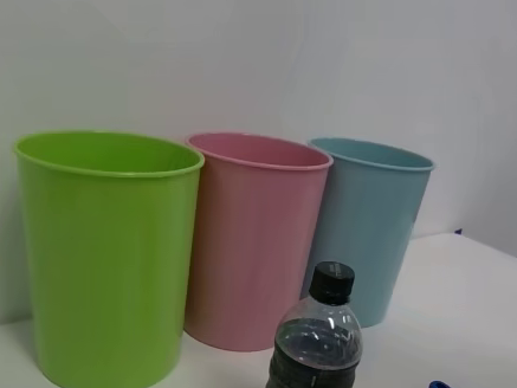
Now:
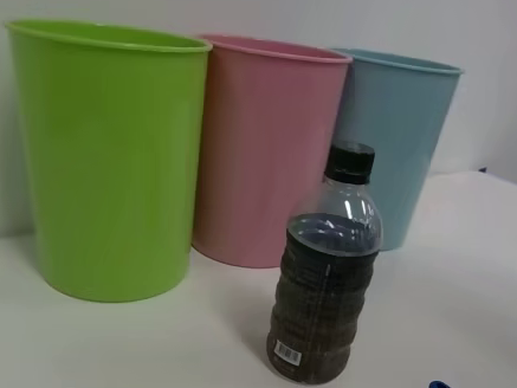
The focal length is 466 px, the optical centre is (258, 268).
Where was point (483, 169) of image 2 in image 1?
[459, 231]
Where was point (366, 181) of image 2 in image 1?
[347, 300]
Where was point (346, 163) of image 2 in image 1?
[328, 286]
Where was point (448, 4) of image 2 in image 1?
[421, 90]
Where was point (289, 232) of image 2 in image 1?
[277, 343]
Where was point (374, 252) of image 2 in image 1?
[355, 363]
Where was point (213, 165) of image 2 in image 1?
[204, 258]
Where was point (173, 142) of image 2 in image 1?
[168, 250]
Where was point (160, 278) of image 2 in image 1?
[154, 370]
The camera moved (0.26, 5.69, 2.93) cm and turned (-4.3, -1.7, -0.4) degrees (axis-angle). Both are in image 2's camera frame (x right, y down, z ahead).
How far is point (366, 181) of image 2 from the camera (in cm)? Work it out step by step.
Match in image 1: (347, 300)
Lens distortion: small
Corrected for the turn = (347, 300) rotated by (4.3, 1.7, 0.4) degrees = (361, 266)
Shift in y = 266 − 181 = 85 px
Pixels from centre = 266 − 268 = -2 px
Depth = (focal length × move down − pixels from centre × move ahead) ÷ shift = (466 × 5.69 − (-2) × 2.93) ÷ 85 = (2651.54 − (-5.86)) ÷ 85 = 2657.4 ÷ 85 = 31.3 cm
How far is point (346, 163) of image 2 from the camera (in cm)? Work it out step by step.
Match in image 1: (328, 286)
Lens distortion: small
Corrected for the turn = (328, 286) rotated by (4.3, 1.7, 0.4) degrees = (342, 252)
Shift in y = 252 − 163 = 89 px
Pixels from centre = 252 − 268 = -16 px
Depth = (focal length × move down − pixels from centre × move ahead) ÷ shift = (466 × 5.69 − (-16) × 2.93) ÷ 89 = (2651.54 − (-46.88)) ÷ 89 = 2698.42 ÷ 89 = 30.3 cm
